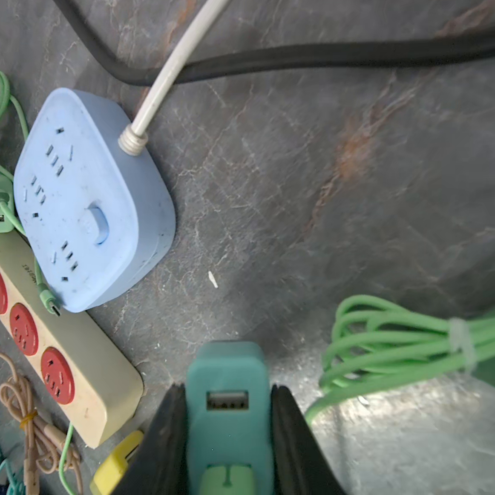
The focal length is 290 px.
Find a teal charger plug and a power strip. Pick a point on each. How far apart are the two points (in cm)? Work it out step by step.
Teal charger plug: pixel (230, 455), depth ≈ 7.5 cm
Power strip: pixel (88, 375), depth ≈ 17.8 cm
Difference in the image plane ≈ 9.1 cm
Depth difference = 17.8 − 7.5 = 10.3 cm
Straight-line distance = √(difference in the image plane² + depth difference²) = √(9.1² + 10.3²) = 13.7 cm
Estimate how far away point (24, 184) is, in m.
0.175
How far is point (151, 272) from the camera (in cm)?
17.2
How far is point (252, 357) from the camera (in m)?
0.078
